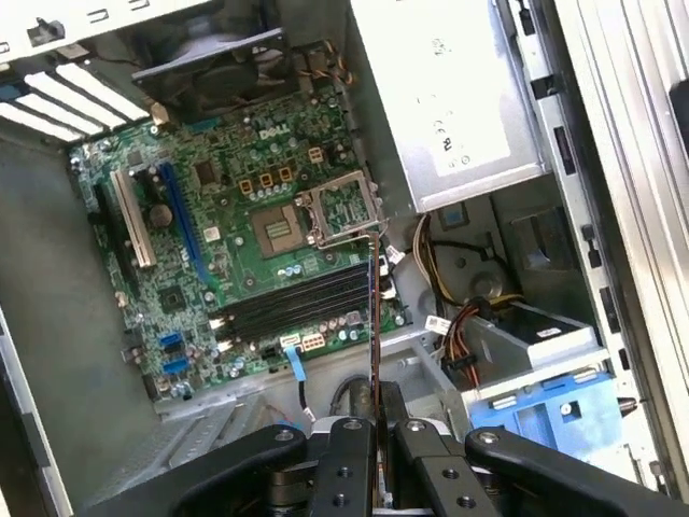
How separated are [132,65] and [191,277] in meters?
0.178

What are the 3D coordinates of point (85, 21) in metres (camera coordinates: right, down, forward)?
(-0.135, -0.126, 0.218)

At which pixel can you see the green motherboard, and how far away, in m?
(216, 253), 0.381 m

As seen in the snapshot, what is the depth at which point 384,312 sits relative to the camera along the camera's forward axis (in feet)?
1.265

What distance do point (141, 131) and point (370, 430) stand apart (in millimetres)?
358

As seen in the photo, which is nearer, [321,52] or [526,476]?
[526,476]

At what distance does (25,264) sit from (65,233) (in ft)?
0.195

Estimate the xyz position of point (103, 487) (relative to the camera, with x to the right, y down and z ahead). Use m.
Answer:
(-0.161, 0.149, 0.281)

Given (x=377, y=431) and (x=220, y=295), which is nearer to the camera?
(x=377, y=431)

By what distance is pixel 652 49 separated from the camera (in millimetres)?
388

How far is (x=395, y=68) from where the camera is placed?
0.236 m

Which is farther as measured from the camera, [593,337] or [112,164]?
[112,164]

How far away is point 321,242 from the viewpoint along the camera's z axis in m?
0.376

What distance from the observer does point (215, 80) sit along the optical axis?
0.270 metres

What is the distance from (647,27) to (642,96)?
0.063 meters

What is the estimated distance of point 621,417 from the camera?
0.236 meters

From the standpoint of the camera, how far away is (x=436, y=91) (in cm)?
23.7

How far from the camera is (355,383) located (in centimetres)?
39.7
